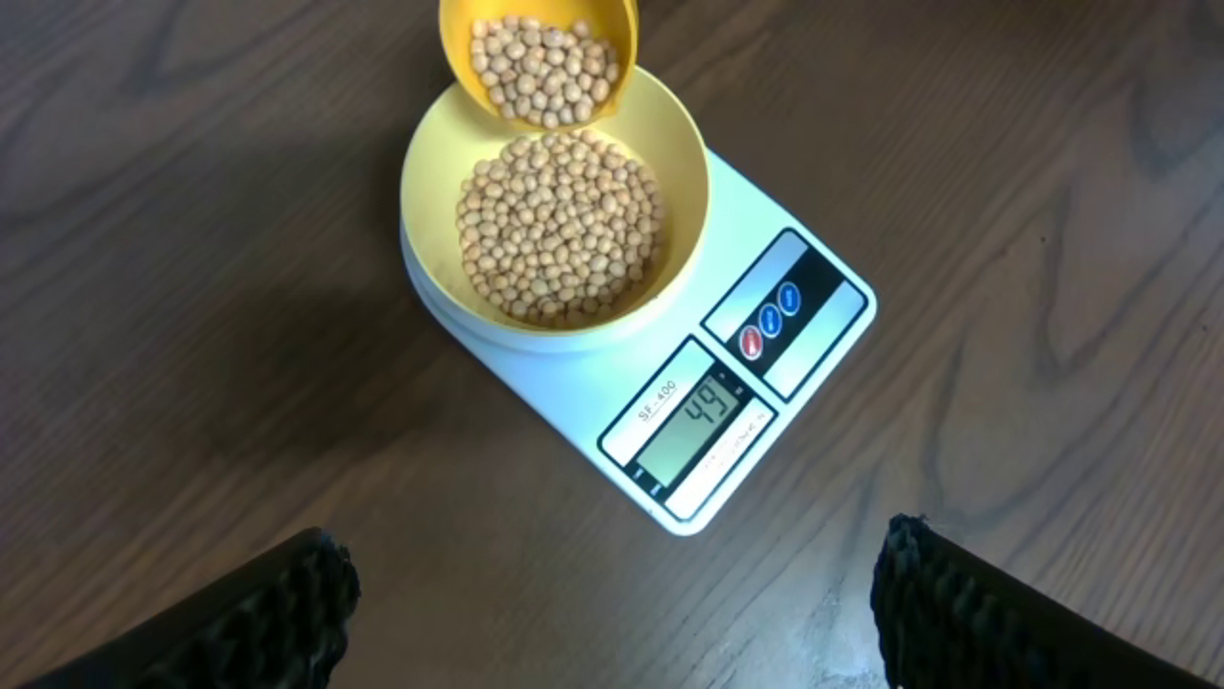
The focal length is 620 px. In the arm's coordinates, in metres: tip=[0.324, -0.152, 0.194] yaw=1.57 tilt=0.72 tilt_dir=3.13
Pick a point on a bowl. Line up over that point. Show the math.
Bowl: at (431, 192)
Where the gripper would land: (609, 531)
Gap right in the picture ≈ -0.076 m
Gap up in the picture ≈ 0.134 m
Picture right, in the arm's axes = (cos(yaw), sin(yaw)) = (cos(1.57), sin(1.57)) = (0.001, 1.000)
Picture up, in the arm's axes = (-sin(yaw), cos(yaw)) = (-1.000, 0.001)
Move = gap right × picture right + gap up × picture up = -0.076 × (0.001, 1.000) + 0.134 × (-1.000, 0.001) = (-0.134, -0.076) m
New position = tip + move = (0.324, -0.152) + (-0.134, -0.076) = (0.190, -0.228) m
Length of the move = √((-0.134)² + (-0.076)²) = 0.154 m
Lined up before the move (within 0.02 m)? 0.154 ≥ 0.02, so no
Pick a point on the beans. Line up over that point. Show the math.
Beans: at (555, 228)
Where the gripper would land: (609, 531)
Gap right in the picture ≈ -0.026 m
Gap up in the picture ≈ 0.127 m
Picture right, in the arm's axes = (cos(yaw), sin(yaw)) = (cos(1.57), sin(1.57)) = (0.001, 1.000)
Picture up, in the arm's axes = (-sin(yaw), cos(yaw)) = (-1.000, 0.001)
Move = gap right × picture right + gap up × picture up = -0.026 × (0.001, 1.000) + 0.127 × (-1.000, 0.001) = (-0.127, -0.026) m
New position = tip + move = (0.324, -0.152) + (-0.127, -0.026) = (0.197, -0.178) m
Length of the move = √((-0.127)² + (-0.026)²) = 0.130 m
Lined up before the move (within 0.02 m)? 0.130 ≥ 0.02, so no
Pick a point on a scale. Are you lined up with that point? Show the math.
Scale: at (737, 219)
Where the gripper would land: (609, 531)
Gap right in the picture ≈ 0.060 m
Gap up in the picture ≈ 0.148 m
Picture right, in the arm's axes = (cos(yaw), sin(yaw)) = (cos(1.57), sin(1.57)) = (0.001, 1.000)
Picture up, in the arm's axes = (-sin(yaw), cos(yaw)) = (-1.000, 0.001)
Move = gap right × picture right + gap up × picture up = 0.060 × (0.001, 1.000) + 0.148 × (-1.000, 0.001) = (-0.148, 0.060) m
New position = tip + move = (0.324, -0.152) + (-0.148, 0.060) = (0.176, -0.092) m
Length of the move = √((-0.148)² + 0.060²) = 0.160 m
Lined up (within 0.02 m)? 0.160 ≥ 0.02, so no
